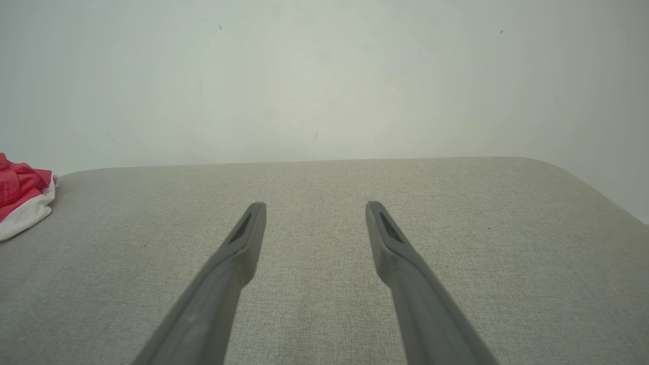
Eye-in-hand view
**Question:** How far is the point at (x=136, y=36) to the point at (x=409, y=95), in cm?
**Answer:** 61.7 centimetres

**Question:** does the point at (x=360, y=300) sit further than 15 centimetres away from the lens
Reply YES or NO.
**Answer:** YES

**Question:** Between the point at (x=360, y=300) and the point at (x=242, y=246), what's the distance, in cm?
**Answer:** 16.1 centimetres

**Question:** The point at (x=480, y=256) is how far from the camera, in cm?
**Answer:** 24.1 centimetres

**Question:** Is the point at (x=136, y=36) further away from the camera than the point at (x=242, y=246)? Reply YES or NO.
**Answer:** YES

